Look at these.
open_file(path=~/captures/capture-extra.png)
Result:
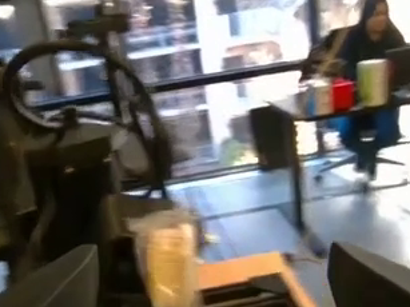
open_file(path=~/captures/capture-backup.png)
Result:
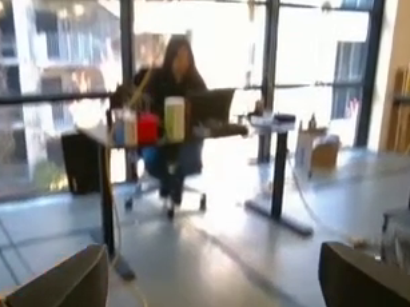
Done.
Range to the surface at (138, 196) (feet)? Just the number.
13.0
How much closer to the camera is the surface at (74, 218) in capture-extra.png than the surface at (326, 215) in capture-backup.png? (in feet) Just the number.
11.0
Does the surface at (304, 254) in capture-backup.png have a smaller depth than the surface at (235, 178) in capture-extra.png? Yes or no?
yes
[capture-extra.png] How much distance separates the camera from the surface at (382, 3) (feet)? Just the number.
9.8
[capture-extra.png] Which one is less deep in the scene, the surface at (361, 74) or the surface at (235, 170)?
surface at (361, 74)
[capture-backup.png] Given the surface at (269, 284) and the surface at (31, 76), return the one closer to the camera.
surface at (269, 284)
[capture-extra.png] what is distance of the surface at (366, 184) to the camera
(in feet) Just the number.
11.2
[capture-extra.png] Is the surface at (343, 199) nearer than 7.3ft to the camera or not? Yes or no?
no
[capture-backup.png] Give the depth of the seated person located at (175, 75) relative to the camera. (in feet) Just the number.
10.5
